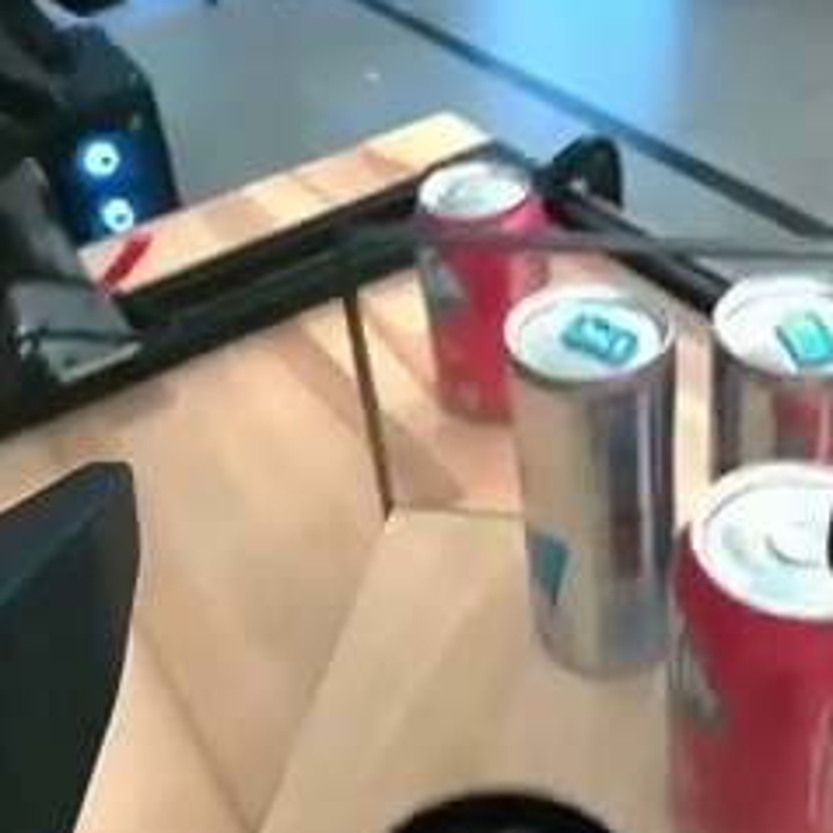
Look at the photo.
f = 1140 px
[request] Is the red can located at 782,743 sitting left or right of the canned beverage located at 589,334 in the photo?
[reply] right
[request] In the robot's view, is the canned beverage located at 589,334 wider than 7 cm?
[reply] nope
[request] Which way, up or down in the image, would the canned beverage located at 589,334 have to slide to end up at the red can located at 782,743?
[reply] down
